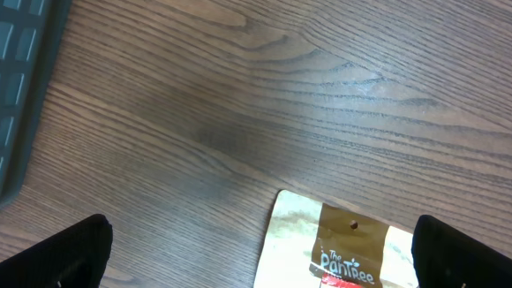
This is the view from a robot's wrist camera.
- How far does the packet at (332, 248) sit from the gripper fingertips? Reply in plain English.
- The Euclidean distance from the gripper fingertips to the packet at (332, 248) is 19.7cm.
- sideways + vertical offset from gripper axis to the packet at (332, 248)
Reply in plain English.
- To center the packet at (332, 248) on the tool axis, the gripper moves 6.9cm right and 14.2cm down.
